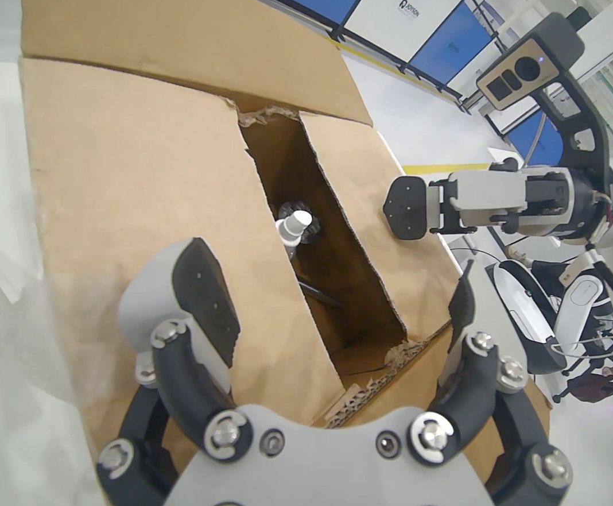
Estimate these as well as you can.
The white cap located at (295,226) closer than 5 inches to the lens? no
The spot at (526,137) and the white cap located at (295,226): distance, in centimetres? approximately 768 centimetres
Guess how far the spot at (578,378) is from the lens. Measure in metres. approximately 1.76 metres
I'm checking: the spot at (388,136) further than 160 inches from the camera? no
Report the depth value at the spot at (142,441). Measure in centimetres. approximately 7 centimetres
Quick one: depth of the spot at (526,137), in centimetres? approximately 556 centimetres
